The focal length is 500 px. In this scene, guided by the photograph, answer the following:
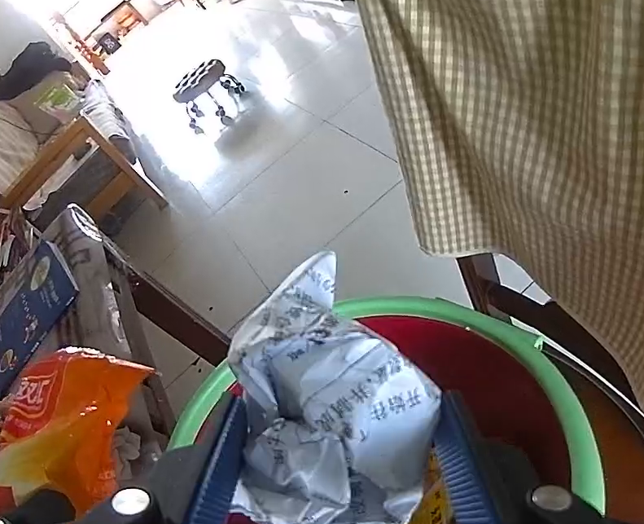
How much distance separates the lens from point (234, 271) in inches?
67.16

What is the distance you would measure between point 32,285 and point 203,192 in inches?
59.90

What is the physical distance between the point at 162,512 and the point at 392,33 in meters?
0.41

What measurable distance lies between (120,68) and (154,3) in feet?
3.58

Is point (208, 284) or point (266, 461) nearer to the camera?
point (266, 461)

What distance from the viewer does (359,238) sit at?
4.918 ft

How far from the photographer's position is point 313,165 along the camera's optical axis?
185.4 cm

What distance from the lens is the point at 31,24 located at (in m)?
2.98

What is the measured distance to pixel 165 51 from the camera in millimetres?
3995

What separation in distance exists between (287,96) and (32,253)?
1.76 metres

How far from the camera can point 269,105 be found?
2358 mm

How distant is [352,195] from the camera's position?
1.63m

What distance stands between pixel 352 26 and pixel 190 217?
4.437ft

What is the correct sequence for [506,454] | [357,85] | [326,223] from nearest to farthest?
1. [506,454]
2. [326,223]
3. [357,85]

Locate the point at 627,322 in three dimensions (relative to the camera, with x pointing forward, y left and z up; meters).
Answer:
(0.368, -0.260, -0.050)

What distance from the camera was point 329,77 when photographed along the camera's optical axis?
2234 mm

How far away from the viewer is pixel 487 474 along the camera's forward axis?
0.280ft

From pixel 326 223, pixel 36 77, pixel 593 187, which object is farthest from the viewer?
pixel 36 77

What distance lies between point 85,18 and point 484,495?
227.18 inches

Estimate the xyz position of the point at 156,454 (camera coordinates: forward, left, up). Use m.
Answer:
(0.404, 0.148, -0.169)

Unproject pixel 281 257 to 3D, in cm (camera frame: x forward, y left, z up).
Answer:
(162.6, 13.2, 1.4)

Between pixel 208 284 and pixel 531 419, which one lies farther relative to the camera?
pixel 208 284

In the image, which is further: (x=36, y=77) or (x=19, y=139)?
(x=36, y=77)
